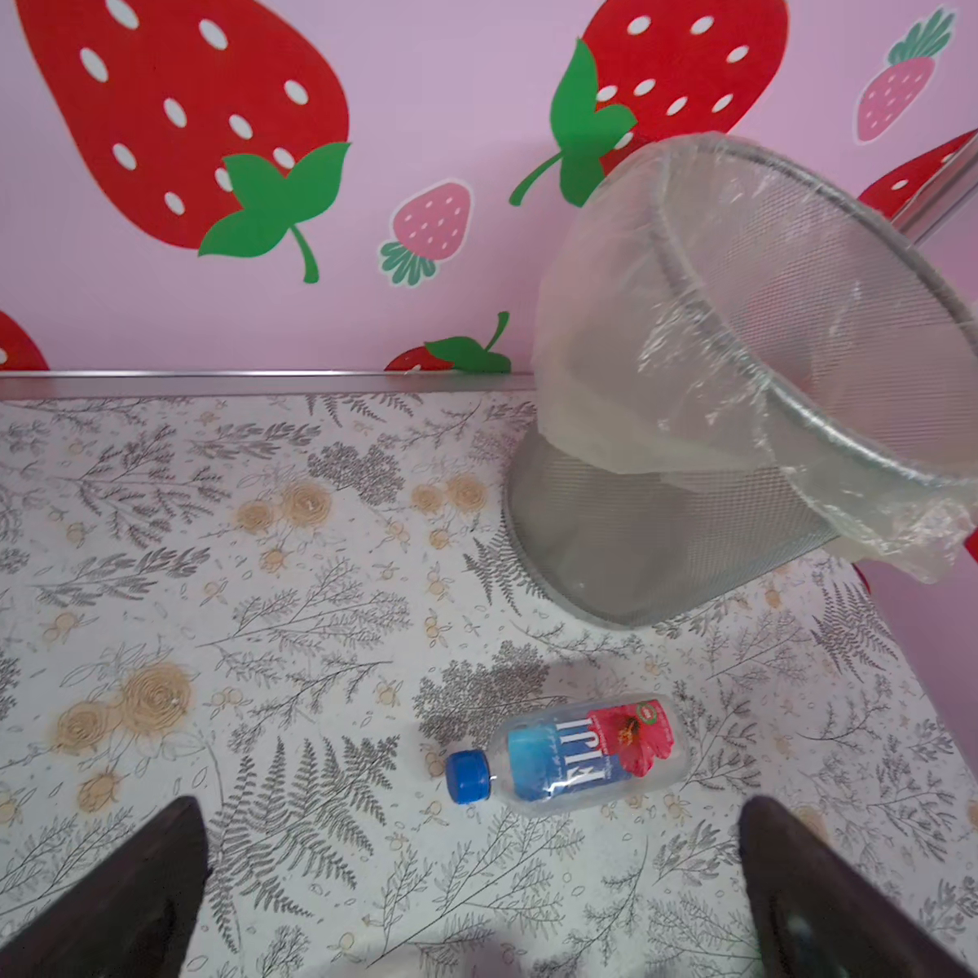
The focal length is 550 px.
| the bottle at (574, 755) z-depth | 0.363 m |
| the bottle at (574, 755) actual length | 0.173 m |
